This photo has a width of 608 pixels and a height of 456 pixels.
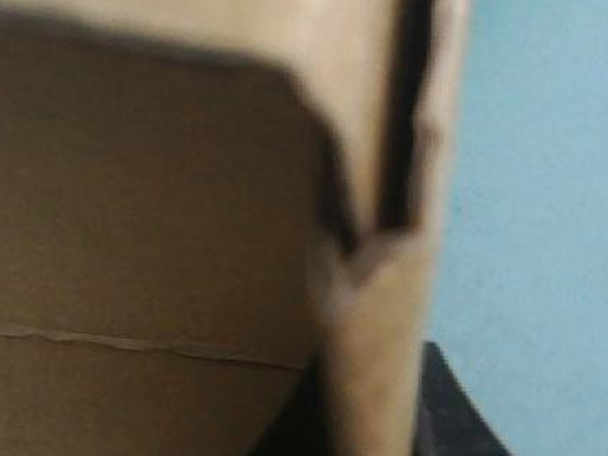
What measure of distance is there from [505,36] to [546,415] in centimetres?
14.4

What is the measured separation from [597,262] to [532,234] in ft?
0.084

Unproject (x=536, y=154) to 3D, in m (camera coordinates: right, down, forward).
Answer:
(0.088, -0.028, 0.299)

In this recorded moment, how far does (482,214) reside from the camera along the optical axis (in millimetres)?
293

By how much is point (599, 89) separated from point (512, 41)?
0.126ft

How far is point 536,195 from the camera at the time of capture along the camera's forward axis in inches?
11.63

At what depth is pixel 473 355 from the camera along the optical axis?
0.925ft

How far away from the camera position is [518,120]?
30.2cm

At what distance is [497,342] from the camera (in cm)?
28.3

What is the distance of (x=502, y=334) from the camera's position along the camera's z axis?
0.283 metres

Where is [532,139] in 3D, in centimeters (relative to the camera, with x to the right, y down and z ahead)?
(8.7, -3.4, 30.0)

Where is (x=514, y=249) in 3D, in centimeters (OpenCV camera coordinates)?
(7.7, 0.8, 29.0)

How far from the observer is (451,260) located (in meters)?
0.289

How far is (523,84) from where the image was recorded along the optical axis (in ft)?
1.003

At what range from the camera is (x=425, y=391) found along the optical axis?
0.101 metres

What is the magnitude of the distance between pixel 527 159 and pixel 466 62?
0.146ft
